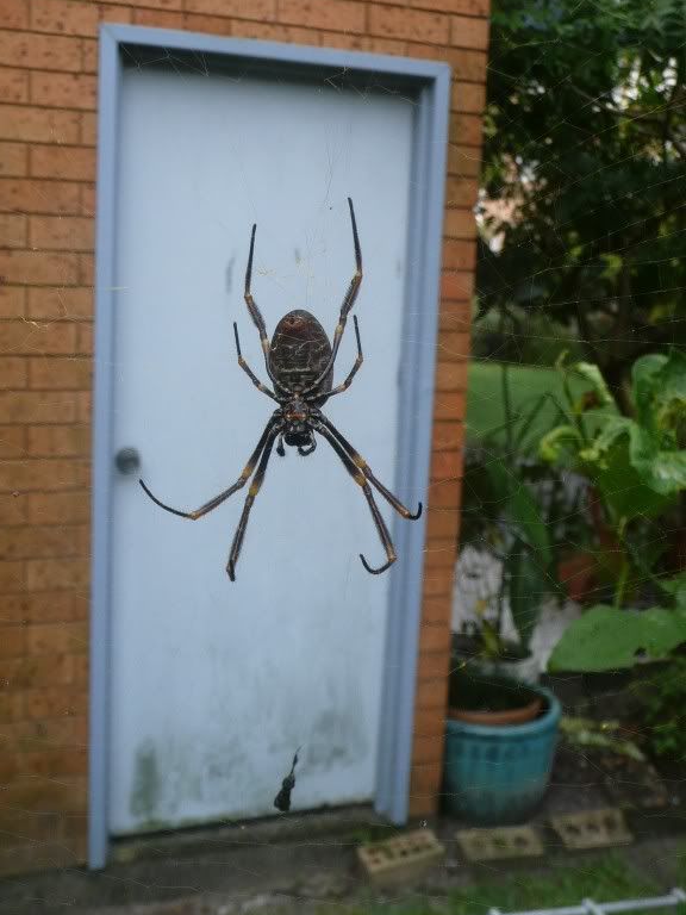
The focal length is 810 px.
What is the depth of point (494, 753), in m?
1.966
